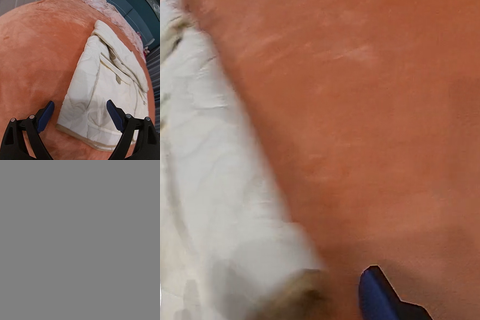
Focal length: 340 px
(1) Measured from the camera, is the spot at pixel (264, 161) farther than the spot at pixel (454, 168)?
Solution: Yep.
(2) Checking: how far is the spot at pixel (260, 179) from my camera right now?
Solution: 0.154 m.
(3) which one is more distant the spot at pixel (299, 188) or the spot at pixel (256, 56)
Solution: The spot at pixel (256, 56).
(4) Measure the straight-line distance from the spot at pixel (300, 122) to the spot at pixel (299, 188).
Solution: 0.039 m.
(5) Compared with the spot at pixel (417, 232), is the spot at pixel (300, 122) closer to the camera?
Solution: Nope.
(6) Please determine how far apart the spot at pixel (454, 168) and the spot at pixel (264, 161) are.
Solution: 0.097 m.
